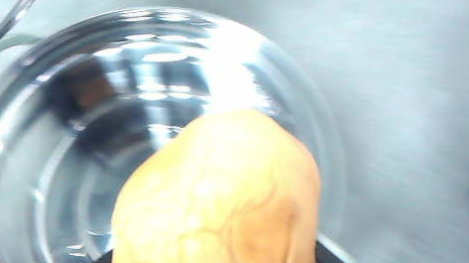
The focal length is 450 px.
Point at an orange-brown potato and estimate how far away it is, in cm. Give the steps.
Location: (215, 219)
Edge pixels: (115, 248), (314, 251)
Size in the image = sqrt((314 - 115)^2 + (251 - 248)^2) = 199 px
Actual size: about 4.5 cm
Depth = focal length * actual size / size in the image = 450 * 4.5 / 199 = 10.2 cm
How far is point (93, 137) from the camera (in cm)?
39.1
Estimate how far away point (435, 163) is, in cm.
43.1
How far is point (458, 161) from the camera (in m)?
0.43
